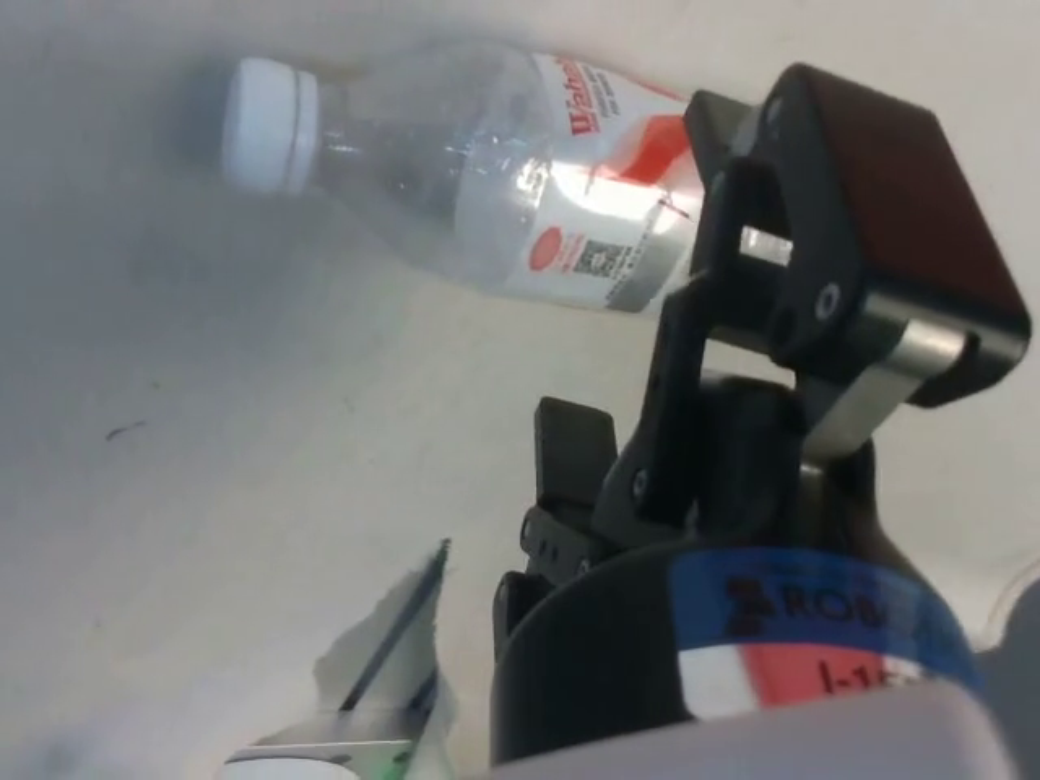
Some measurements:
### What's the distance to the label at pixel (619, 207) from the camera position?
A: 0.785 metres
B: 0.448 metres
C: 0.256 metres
C: 0.256 metres

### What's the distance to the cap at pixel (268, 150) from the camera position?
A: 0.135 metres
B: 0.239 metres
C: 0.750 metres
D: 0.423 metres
B: 0.239 metres

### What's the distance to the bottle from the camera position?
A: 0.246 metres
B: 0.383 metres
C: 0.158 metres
A: 0.246 metres

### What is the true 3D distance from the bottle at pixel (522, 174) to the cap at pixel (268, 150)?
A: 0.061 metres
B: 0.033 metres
A: 0.061 metres

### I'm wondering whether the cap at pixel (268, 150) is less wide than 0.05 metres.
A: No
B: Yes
B: Yes

